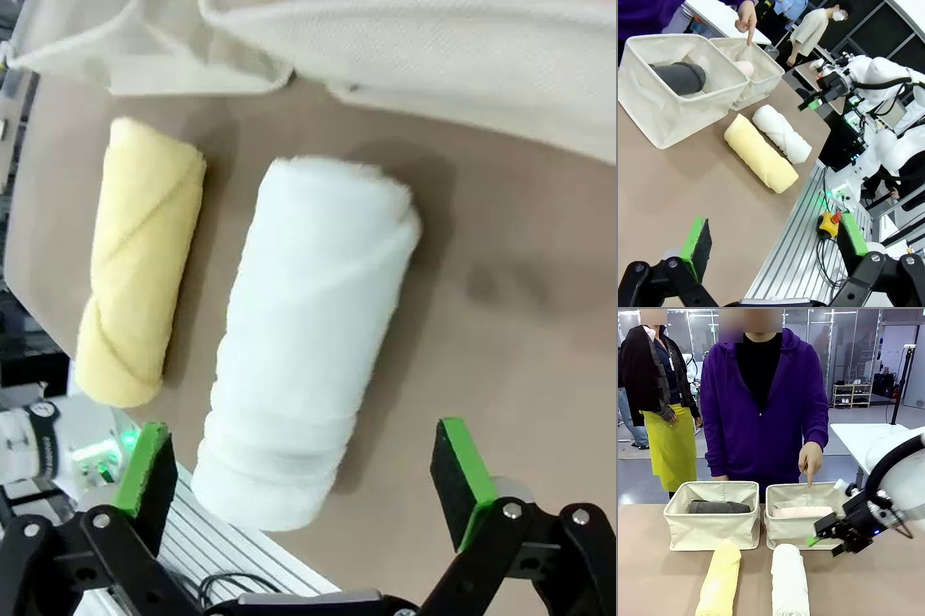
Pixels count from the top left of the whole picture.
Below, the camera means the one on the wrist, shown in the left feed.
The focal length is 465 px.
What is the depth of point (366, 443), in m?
0.279
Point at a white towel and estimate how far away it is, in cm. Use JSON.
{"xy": [311, 348], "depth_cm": 22.2}
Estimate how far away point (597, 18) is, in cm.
8.7
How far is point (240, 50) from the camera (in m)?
0.270
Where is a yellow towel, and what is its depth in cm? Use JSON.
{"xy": [140, 296], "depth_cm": 32.6}
